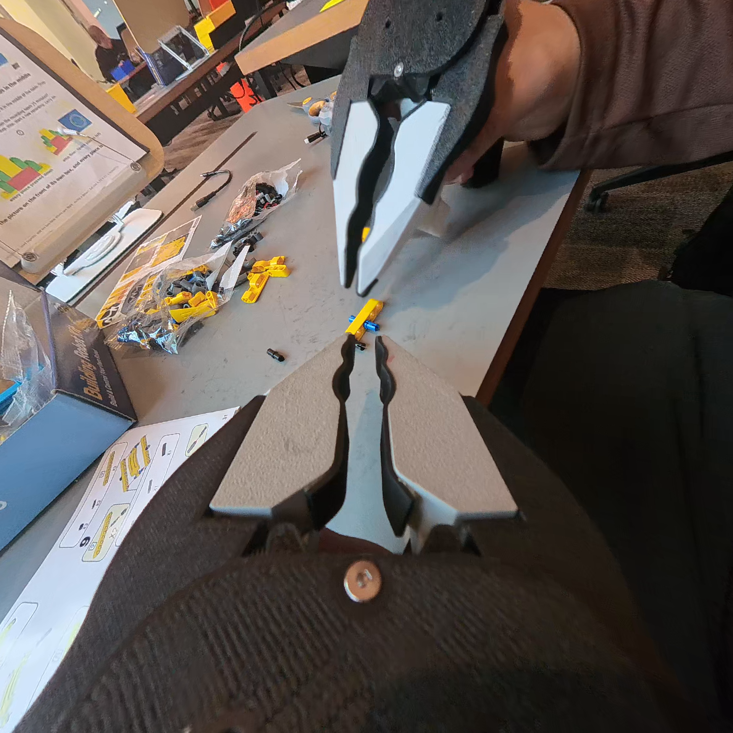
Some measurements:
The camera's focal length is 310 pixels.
Measured from the camera, the closer of pixel (601, 138) and pixel (121, 556) is pixel (121, 556).
Of pixel (568, 302) and pixel (289, 418), the one farther from the camera is pixel (568, 302).
As the crow flies, pixel (419, 89) to pixel (601, 138) is 125 mm.
Relative to the camera, pixel (419, 89) sits at a depth of 153 mm.
Of pixel (569, 255) and pixel (654, 454), the one nearer the lens is pixel (654, 454).
A straight line from pixel (121, 556) to pixel (654, 454) would be 252 mm long.
